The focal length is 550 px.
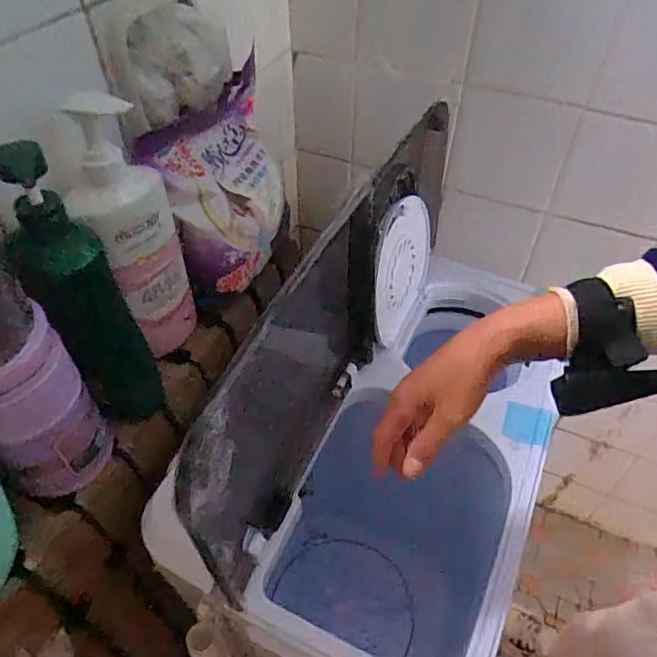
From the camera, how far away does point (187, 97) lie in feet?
1.798

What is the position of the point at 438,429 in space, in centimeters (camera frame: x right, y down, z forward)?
(8.0, 7.4, 40.3)

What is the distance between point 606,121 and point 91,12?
579 millimetres

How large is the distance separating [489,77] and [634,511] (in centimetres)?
90.1

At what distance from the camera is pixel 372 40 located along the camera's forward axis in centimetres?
66.2

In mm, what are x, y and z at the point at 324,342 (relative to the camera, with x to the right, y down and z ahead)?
(-5, 18, 712)

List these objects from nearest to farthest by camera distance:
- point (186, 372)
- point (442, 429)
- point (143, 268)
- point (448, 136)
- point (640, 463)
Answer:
point (442, 429) → point (143, 268) → point (186, 372) → point (448, 136) → point (640, 463)

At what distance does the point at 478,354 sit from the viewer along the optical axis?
1.313 feet

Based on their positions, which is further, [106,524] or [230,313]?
[230,313]

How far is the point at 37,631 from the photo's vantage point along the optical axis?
469 millimetres

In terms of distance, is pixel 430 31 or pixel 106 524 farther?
pixel 430 31

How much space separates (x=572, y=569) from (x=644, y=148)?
85.6 centimetres

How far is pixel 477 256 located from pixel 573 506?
631mm

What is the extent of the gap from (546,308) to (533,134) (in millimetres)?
427

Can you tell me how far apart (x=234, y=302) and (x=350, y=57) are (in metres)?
0.336

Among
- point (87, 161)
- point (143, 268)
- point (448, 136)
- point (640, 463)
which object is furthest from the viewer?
point (640, 463)

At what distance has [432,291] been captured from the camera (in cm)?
81.0

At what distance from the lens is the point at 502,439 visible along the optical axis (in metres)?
0.659

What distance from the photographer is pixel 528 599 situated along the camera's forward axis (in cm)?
109.9

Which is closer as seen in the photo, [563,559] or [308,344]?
[308,344]

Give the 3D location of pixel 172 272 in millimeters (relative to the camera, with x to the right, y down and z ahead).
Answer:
(-158, -57, 556)

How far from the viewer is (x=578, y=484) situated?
3.784ft

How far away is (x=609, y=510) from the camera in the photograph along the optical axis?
3.760ft
